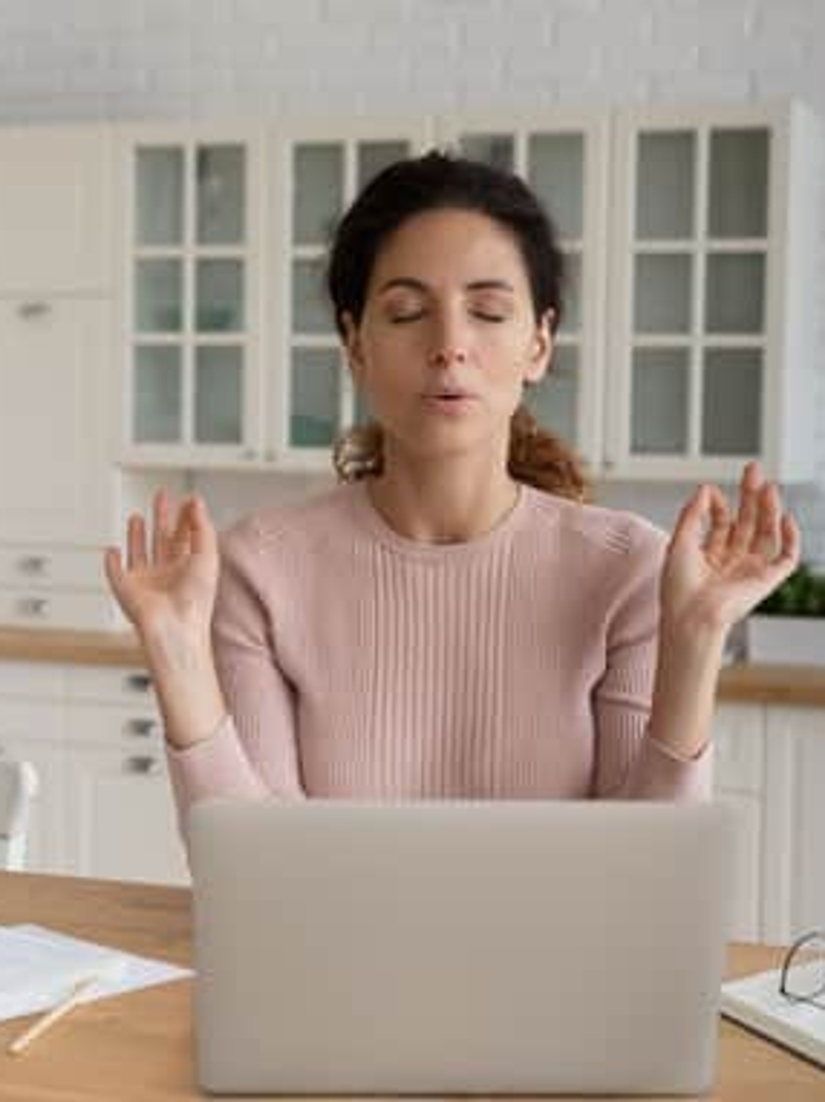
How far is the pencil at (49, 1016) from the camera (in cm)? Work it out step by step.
Opposite edges: (11, 1054), (97, 976)
Actual size across the line of sight ≈ 9.3 cm
Size in the image = sqrt((97 - 11)^2 + (1054 - 976)^2) = 116 px
Focal length ≈ 1890 px
Distance from the camera = focal length * actual size / size in the image = 1890 * 9.3 / 116 = 151.5 cm
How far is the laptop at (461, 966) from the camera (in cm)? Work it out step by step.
Opposite edges: (193, 939), (728, 939)
Actual size across the line of sight ≈ 36.8 cm
Size in the image = 728 - 193 = 535 px
Distance from the camera = focal length * actual size / size in the image = 1890 * 36.8 / 535 = 130.0 cm
